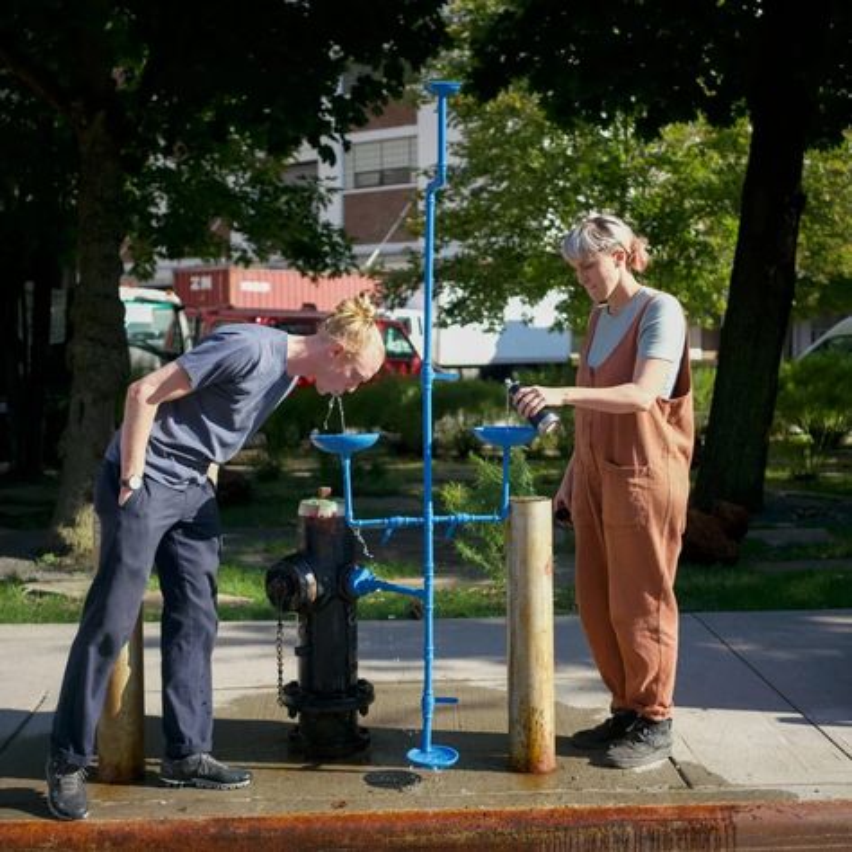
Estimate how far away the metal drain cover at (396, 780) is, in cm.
475.0
